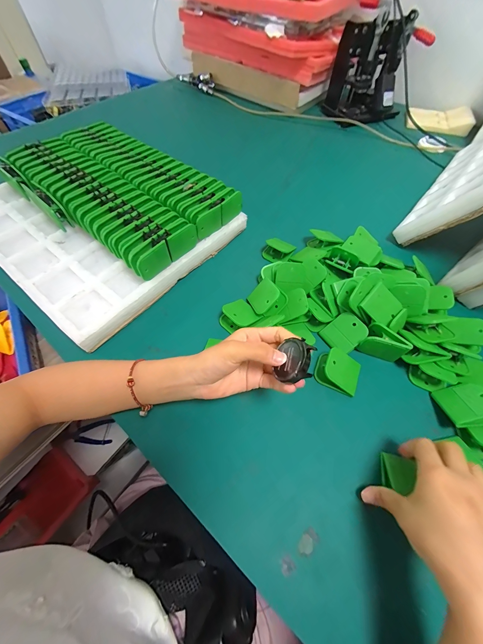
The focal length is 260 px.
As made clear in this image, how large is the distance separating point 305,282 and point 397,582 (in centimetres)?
34.5

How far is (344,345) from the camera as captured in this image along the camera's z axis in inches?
14.36

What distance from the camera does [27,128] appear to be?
0.670 metres

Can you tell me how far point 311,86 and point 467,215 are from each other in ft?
2.085

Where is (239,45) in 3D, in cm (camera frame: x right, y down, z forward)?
(-0.6, -81.7, 72.3)

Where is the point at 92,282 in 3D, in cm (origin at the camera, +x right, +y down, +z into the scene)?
(-22.8, -6.1, 39.3)

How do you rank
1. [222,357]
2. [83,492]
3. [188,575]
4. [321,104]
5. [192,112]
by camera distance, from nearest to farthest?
[222,357] < [188,575] < [83,492] < [321,104] < [192,112]

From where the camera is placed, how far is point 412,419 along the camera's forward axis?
1.065 feet

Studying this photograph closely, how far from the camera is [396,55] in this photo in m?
0.661

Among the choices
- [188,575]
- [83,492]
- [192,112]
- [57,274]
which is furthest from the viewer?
[192,112]

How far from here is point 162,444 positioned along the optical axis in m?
0.316

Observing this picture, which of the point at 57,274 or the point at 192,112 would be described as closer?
the point at 57,274

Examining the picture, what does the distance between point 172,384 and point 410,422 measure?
0.292m

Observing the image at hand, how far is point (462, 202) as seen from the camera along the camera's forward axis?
0.385 m

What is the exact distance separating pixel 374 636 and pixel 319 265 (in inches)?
16.06

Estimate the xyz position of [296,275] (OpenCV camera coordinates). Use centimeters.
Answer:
(8.7, -7.4, 40.0)

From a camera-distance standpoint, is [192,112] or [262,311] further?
[192,112]

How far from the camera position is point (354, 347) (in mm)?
359

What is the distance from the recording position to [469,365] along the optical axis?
347mm

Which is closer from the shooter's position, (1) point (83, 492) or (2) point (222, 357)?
(2) point (222, 357)

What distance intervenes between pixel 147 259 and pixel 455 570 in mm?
422

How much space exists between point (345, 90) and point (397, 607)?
1120mm

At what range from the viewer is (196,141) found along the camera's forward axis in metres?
0.932
